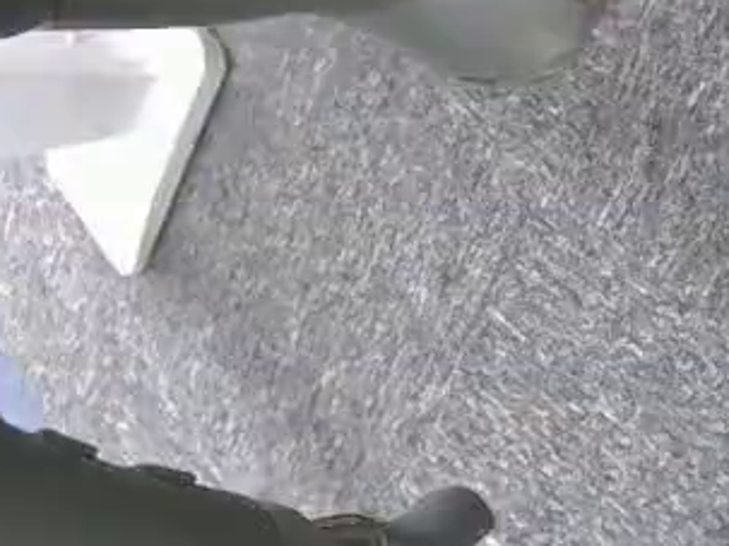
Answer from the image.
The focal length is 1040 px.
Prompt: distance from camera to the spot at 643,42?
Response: 84.5 centimetres

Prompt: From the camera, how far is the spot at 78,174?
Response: 151.1 centimetres

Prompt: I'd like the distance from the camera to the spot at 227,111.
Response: 129.1 centimetres

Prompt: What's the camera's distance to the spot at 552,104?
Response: 92.0 centimetres

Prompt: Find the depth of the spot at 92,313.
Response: 154.3 centimetres

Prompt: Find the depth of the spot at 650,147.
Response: 84.1 centimetres

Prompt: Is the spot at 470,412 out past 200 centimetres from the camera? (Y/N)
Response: N

